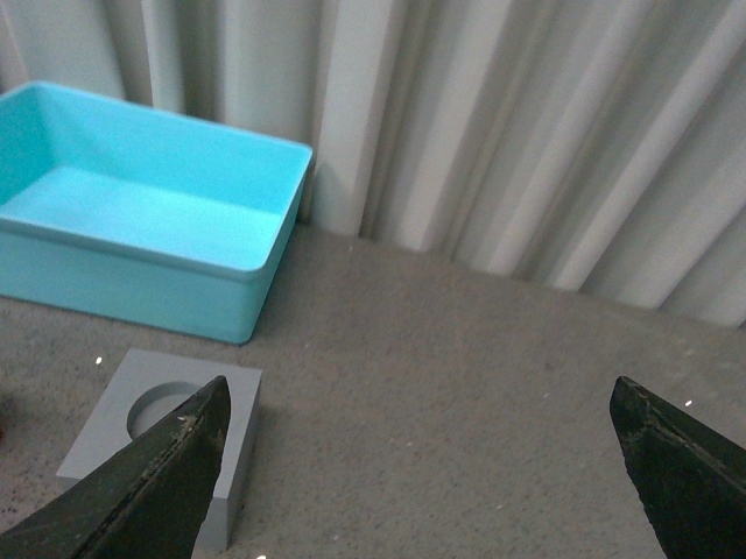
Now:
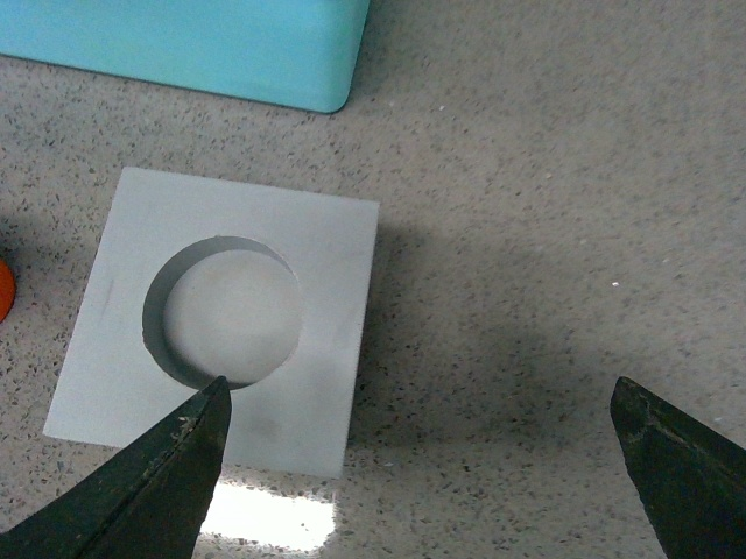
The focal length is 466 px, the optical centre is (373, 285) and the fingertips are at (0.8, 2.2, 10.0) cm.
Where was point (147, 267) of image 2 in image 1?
[133, 395]
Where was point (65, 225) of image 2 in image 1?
[49, 400]
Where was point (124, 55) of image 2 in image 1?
[116, 304]
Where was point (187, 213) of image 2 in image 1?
[158, 371]
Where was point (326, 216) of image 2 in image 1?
[233, 375]
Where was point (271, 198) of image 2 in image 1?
[204, 365]
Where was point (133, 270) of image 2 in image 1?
[125, 396]
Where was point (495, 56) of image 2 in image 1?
[339, 320]
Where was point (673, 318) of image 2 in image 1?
[445, 463]
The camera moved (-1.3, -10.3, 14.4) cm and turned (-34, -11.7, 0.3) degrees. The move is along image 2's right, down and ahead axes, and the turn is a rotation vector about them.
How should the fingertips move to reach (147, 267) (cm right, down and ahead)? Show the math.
In image 1: (133, 395)
Lens distortion: small
Without the rotation = (133, 395) rotated by (34, 11.7, -0.3) degrees = (238, 111)
Parallax in y = 111 - 267 = -156 px
Pixels from centre = 111 - 285 = -174 px
Depth = (focal length * move down - pixels from centre * move ahead) / parallax = (466 * (-10.3) - (-174) * 14.4) / (-156) = (-4799.8 - (-2505.6)) / (-156) = -2294.2 / (-156) = 14.7 cm
Right of the camera = (x - centre x) * depth / focal length = (147 - 373) * 14.7 / 466 = -7.1 cm
Down from the camera = (y - centre y) * depth / focal length = (267 - 285) * 14.7 / 466 = -0.6 cm
Offset = (right, down, depth) - fingertips = (-7.1, -0.6, 14.7) - (0.8, 2.2, 10.0) = (-7.9, -2.8, 4.7) cm
Between the fingers? no
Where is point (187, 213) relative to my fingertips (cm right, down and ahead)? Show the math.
In image 1: (158, 371)
Lens distortion: small
Without the rotation = (158, 371) rotated by (34, 11.7, -0.3) degrees = (256, 86)
Parallax in y = 86 - 213 = -127 px
Pixels from centre = 86 - 285 = -199 px
Depth = (focal length * move down - pixels from centre * move ahead) / parallax = (466 * (-10.3) - (-199) * 14.4) / (-127) = (-4799.8 - (-2865.6)) / (-127) = -1934.2 / (-127) = 15.2 cm
Right of the camera = (x - centre x) * depth / focal length = (187 - 373) * 15.2 / 466 = -6.1 cm
Down from the camera = (y - centre y) * depth / focal length = (213 - 285) * 15.2 / 466 = -2.3 cm
Offset = (right, down, depth) - fingertips = (-6.1, -2.3, 15.2) - (0.8, 2.2, 10.0) = (-6.9, -4.5, 5.2) cm
Between the fingers? no
